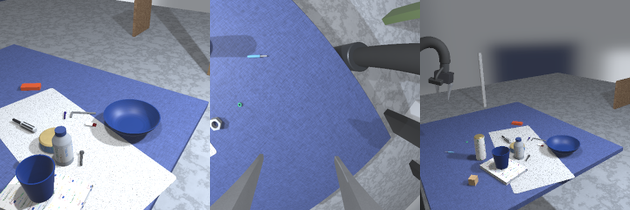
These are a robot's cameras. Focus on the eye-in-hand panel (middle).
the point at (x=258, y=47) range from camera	0.343 meters
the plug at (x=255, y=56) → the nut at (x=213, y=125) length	0.224 meters
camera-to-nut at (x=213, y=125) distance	0.347 meters
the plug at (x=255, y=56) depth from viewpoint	0.340 meters
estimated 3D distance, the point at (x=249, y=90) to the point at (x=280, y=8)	0.234 meters
